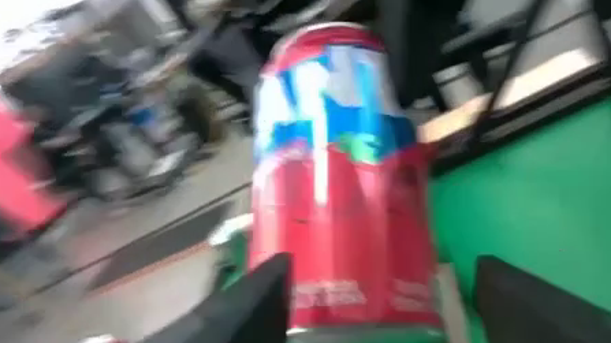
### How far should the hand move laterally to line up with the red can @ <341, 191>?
left by 1.1 centimetres

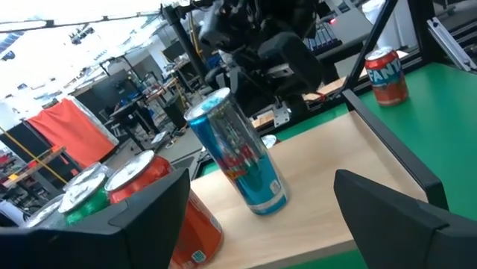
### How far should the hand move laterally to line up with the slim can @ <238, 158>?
left by 1.2 centimetres

